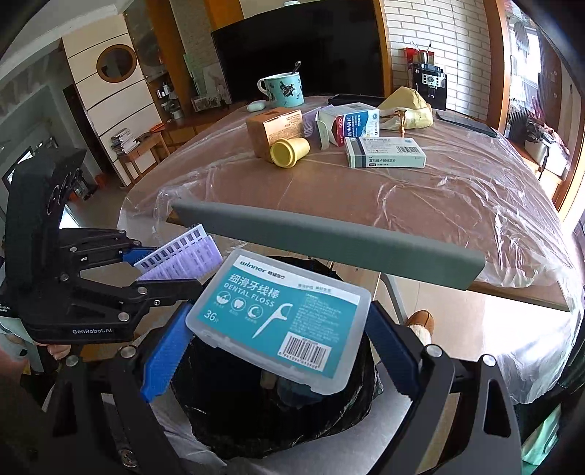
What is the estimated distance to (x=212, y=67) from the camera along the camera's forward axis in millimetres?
1705

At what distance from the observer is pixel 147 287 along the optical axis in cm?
13.3

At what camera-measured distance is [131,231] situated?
0.285 m

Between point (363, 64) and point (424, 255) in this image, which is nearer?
point (424, 255)

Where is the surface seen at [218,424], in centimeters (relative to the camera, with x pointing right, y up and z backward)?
(-6.8, -19.4, -18.0)

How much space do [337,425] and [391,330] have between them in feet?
0.494

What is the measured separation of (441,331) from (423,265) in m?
0.939

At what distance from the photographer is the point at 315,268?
0.898ft

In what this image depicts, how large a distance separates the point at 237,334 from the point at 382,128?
1.165ft

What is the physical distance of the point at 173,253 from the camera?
0.559 ft

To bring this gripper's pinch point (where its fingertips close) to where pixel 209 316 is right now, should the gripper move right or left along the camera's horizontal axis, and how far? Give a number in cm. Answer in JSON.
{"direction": "left", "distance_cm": 3.5}

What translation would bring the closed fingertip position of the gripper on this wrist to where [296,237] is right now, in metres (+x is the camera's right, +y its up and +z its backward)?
(0.011, 0.044, -0.050)

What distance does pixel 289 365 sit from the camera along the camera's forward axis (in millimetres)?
84

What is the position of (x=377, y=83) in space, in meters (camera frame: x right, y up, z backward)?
(0.613, 1.036, -1.057)

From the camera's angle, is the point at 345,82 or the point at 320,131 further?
the point at 345,82

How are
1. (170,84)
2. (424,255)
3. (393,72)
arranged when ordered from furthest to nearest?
1. (170,84)
2. (393,72)
3. (424,255)

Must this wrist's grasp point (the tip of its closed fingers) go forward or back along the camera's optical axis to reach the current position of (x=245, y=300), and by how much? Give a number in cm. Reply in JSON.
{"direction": "back", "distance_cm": 2.5}

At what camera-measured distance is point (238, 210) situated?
0.631 ft

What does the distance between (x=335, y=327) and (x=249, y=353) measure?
3.9 cm

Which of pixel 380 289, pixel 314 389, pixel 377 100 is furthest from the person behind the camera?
pixel 380 289

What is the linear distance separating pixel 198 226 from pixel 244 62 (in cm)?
179.0

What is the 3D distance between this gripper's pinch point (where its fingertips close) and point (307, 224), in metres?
0.066

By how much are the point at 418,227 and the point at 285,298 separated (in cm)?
13.6

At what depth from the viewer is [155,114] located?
2.171 m

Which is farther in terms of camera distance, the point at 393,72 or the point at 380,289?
the point at 393,72

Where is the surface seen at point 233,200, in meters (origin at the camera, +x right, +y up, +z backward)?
(-0.052, 0.049, -0.236)

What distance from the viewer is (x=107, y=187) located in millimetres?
2706
